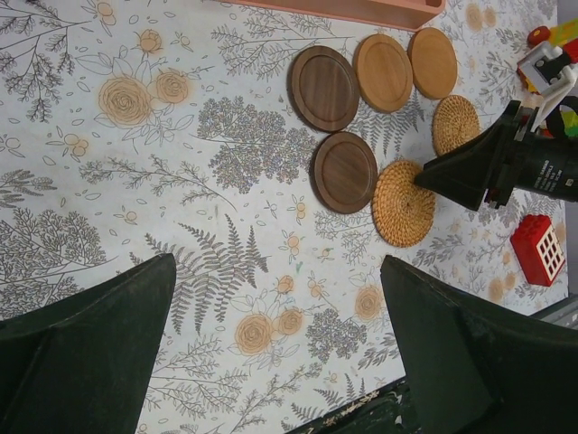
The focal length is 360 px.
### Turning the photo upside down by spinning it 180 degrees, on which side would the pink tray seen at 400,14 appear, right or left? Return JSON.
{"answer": "left"}

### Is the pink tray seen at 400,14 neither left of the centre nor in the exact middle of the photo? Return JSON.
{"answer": "yes"}

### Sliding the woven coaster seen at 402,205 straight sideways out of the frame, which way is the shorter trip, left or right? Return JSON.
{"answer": "right"}

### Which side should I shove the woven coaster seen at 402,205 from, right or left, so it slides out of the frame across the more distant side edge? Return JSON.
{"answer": "right"}

